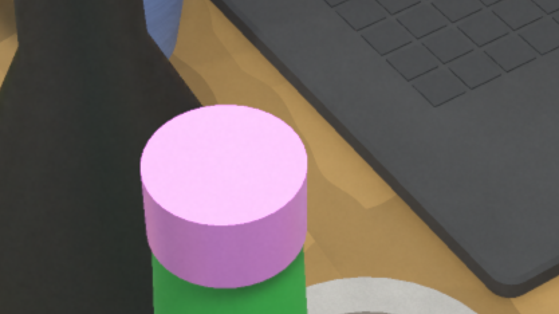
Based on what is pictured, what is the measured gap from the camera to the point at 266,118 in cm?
32.6

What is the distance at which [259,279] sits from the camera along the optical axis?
1.053 feet

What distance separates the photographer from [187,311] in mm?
329

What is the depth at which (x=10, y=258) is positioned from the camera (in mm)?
449

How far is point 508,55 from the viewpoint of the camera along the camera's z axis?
76.1 cm

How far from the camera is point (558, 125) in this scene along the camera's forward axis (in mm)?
733

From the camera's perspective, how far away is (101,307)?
1.474 feet

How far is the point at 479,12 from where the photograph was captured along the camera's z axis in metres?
0.78

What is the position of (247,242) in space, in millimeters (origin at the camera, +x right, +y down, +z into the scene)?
(-6, 15, 312)
